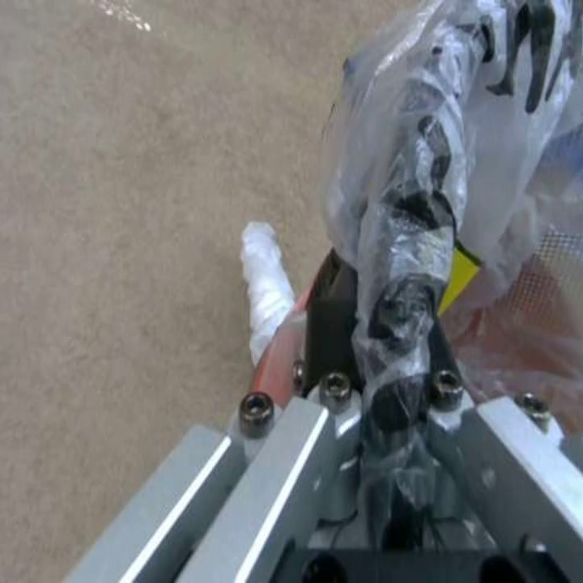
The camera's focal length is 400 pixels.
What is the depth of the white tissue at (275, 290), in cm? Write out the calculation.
Physical span ≈ 4.9 cm
Opposite edges: (247, 294), (292, 289)
Span in pixels = √((292 - 247)² + (294 - 289)²) = 45 px
Distance from the camera = focal length · physical span / span in pixels = 400 · 4.9 / 45 = 43.6 cm
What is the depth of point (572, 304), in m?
0.185
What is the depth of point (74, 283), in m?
0.423
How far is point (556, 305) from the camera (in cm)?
18.7
